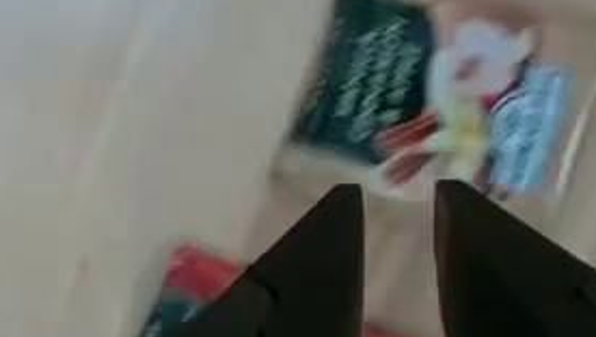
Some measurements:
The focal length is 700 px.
Tell me which of the spot at (538, 279) and the pale tea sachet near (443, 100) is more distant from the lens.
[a] the spot at (538, 279) [b] the pale tea sachet near (443, 100)
[b] the pale tea sachet near (443, 100)
How far away from the viewer does the spot at (569, 210) sit?
[a] 33 centimeters [b] 19 centimeters [c] 57 centimeters [d] 11 centimeters
[b] 19 centimeters
Distance from camera to the spot at (264, 83): does it exceed 11 centimeters?
[a] Yes [b] No
[a] Yes
Checking: how far is the spot at (383, 115) from my camera right now?
[a] 11 centimeters [b] 18 centimeters [c] 6 centimeters [d] 29 centimeters
[b] 18 centimeters
From where this photo was taken, how far away is the spot at (320, 11)?
[a] 28 centimeters [b] 17 centimeters [c] 11 centimeters [d] 44 centimeters
[b] 17 centimeters
What's the length of the vector from the spot at (320, 11) to the pale tea sachet near (443, 100)?
[a] 4 centimeters [b] 7 centimeters [c] 1 centimeter [d] 2 centimeters
[a] 4 centimeters
How far does the camera sit from the spot at (497, 96)?
[a] 9 centimeters [b] 18 centimeters
[b] 18 centimeters
